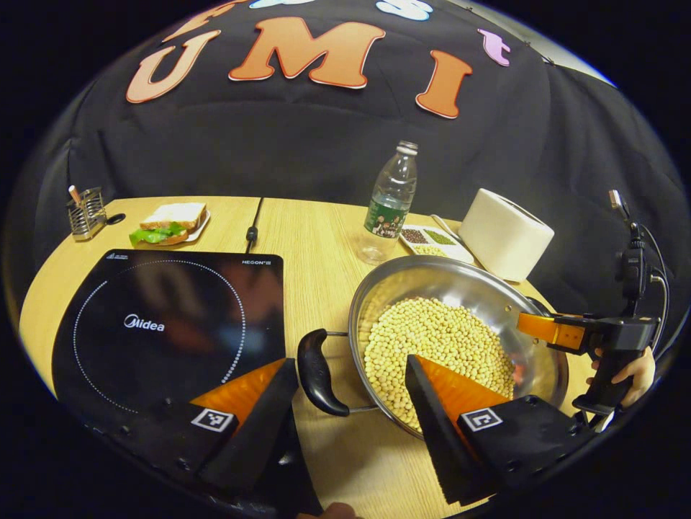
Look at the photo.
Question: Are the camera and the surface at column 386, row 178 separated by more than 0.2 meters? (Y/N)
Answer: Y

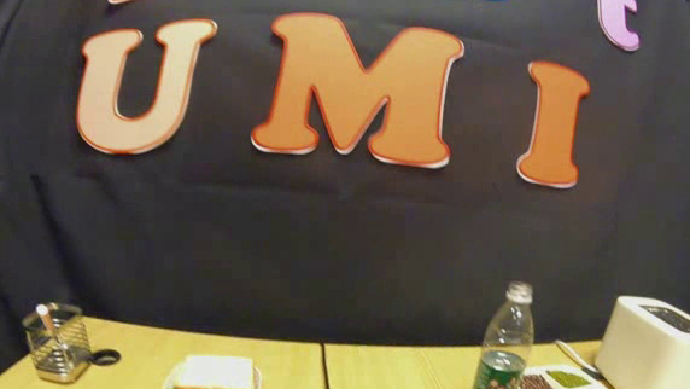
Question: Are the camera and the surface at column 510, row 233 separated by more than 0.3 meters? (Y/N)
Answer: Y

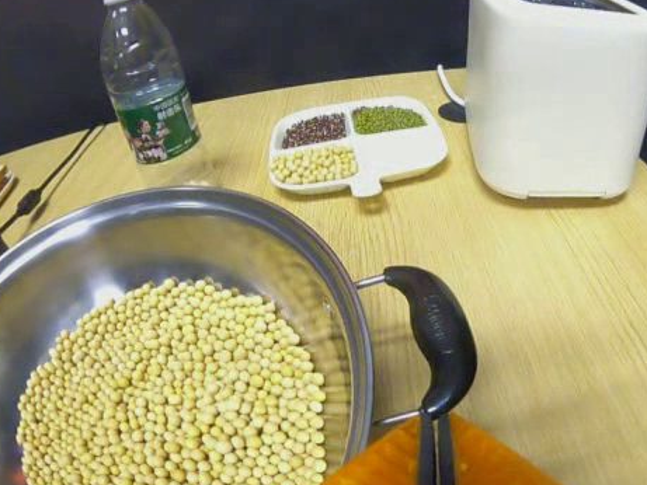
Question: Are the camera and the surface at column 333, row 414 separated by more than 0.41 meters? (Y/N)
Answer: N

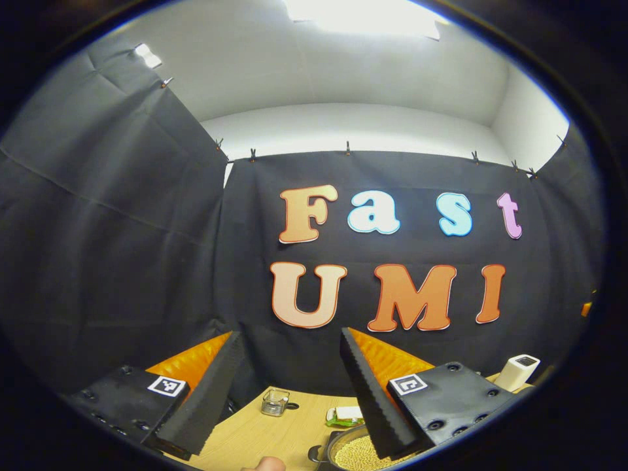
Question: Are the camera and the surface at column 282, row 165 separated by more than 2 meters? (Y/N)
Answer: N

